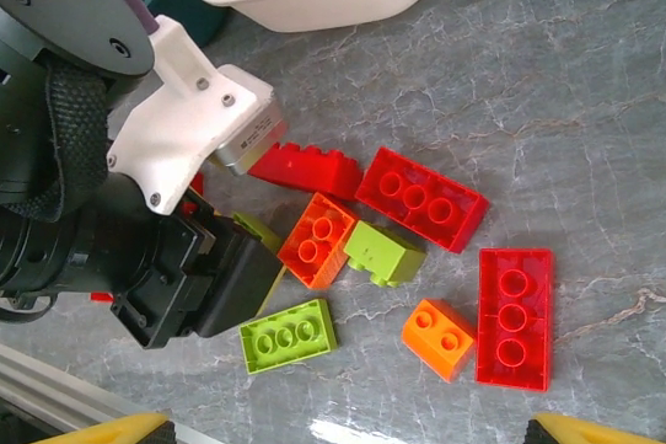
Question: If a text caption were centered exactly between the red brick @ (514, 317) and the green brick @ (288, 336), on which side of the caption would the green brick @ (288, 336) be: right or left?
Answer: left

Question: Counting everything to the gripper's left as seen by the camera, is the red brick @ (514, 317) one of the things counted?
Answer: no

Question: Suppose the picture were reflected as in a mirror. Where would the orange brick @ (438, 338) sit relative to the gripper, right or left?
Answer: left

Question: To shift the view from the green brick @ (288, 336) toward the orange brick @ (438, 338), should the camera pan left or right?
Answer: right

